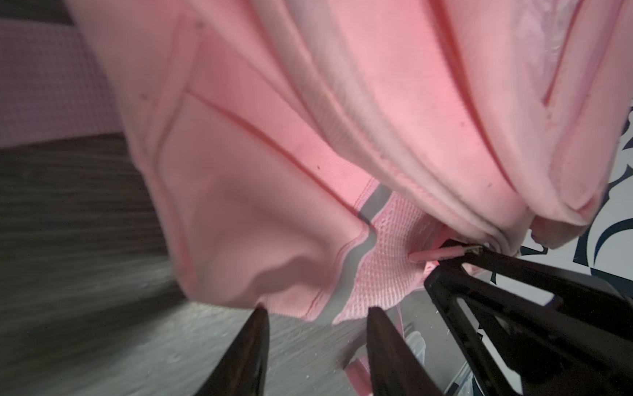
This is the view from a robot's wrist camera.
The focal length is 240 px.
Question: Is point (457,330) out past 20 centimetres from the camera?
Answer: No.

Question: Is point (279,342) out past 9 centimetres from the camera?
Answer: Yes.

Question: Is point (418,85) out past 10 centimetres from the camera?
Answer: No.

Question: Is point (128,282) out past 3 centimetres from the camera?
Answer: Yes.

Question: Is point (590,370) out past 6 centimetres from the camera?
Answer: Yes.

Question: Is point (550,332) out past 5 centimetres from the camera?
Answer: Yes.

